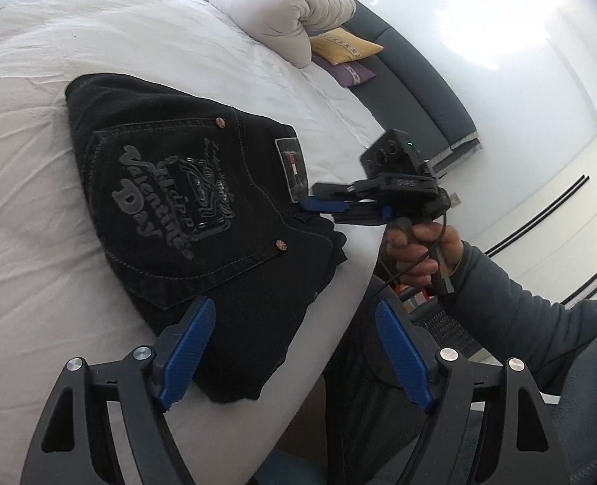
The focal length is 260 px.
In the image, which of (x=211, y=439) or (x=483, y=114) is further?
(x=483, y=114)

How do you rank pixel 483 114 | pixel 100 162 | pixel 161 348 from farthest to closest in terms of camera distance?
pixel 483 114 > pixel 100 162 > pixel 161 348

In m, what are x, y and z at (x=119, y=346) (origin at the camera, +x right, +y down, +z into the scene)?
(-0.097, 0.056, 0.108)

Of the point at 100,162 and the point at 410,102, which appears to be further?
the point at 410,102

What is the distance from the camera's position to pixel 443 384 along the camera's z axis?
0.061 meters

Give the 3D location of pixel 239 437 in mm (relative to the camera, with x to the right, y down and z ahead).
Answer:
(-37, 120, 125)

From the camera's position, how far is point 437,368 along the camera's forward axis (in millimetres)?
67

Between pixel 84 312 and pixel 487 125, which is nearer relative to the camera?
pixel 84 312

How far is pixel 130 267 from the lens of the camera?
11.8 centimetres

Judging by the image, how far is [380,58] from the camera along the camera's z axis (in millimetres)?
1335

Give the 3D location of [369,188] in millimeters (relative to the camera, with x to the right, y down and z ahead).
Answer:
(69, -52, 245)

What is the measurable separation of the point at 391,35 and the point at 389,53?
167 millimetres

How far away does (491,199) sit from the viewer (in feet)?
4.594

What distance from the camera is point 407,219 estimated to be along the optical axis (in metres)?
0.266

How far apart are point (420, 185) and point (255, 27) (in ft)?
3.404

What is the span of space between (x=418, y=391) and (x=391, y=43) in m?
1.905

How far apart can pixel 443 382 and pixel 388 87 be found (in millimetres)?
1757

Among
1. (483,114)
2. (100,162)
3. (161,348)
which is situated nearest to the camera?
(161,348)

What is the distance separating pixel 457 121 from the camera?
4.158 feet

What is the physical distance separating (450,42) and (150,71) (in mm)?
1900

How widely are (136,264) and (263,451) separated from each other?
0.456 ft

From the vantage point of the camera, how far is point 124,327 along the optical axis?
11.6 cm

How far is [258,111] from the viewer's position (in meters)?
0.440
